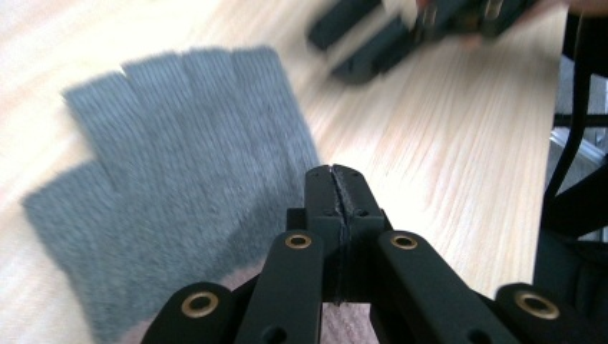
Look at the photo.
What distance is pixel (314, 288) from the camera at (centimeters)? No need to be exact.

6 cm

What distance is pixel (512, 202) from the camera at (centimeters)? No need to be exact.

18 cm

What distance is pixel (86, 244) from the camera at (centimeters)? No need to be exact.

10 cm

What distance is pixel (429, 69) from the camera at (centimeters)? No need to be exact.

21 cm

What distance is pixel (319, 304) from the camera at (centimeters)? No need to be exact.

5 cm

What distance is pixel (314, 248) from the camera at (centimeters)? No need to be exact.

7 cm

